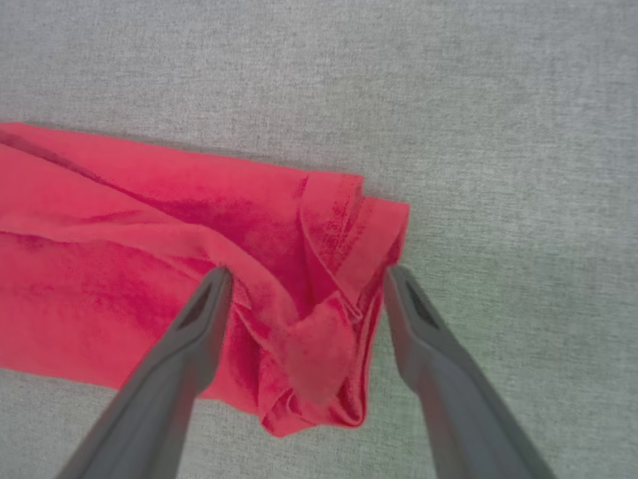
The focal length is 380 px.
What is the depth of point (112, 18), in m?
0.198
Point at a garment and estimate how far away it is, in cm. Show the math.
Position in the image: (42, 243)
Endpoints: (72, 380), (113, 138)
Apparent size = √((113 - 72)² + (380 - 138)²) = 245 px
Real size ≈ 10.6 cm
Distance from the camera = focal length × real size / apparent size = 380 × 10.6 / 245 = 16.4 cm
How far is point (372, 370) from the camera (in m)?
0.150
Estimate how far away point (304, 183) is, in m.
0.142
